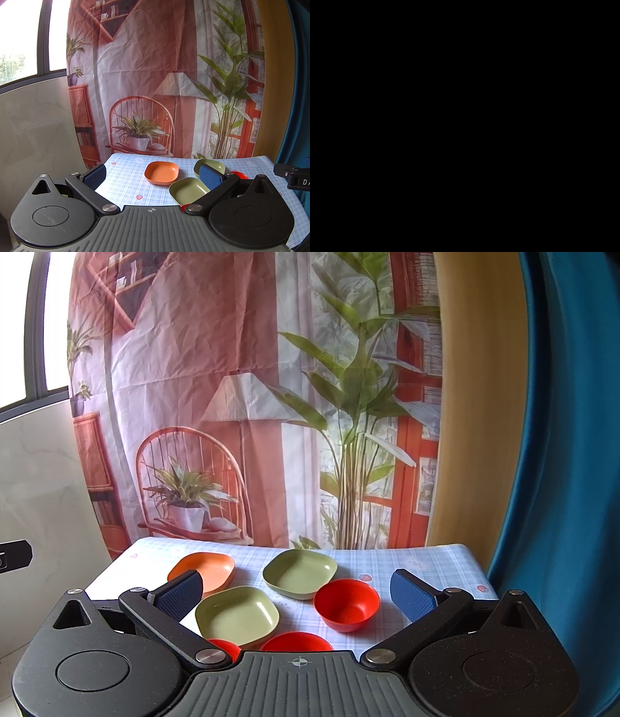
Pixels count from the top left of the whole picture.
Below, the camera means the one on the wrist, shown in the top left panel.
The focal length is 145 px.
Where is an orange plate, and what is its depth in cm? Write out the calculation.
Position in the image: (161, 172)
Edges: (144, 171), (178, 174)
Size in pixels = sqrt((178 - 144)^2 + (174 - 171)^2) = 34 px
Actual size ≈ 15.4 cm
Depth = focal length * actual size / size in pixels = 145 * 15.4 / 34 = 65.7 cm
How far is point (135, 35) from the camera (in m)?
0.671
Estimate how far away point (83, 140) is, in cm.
104.2
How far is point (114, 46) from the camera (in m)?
0.722
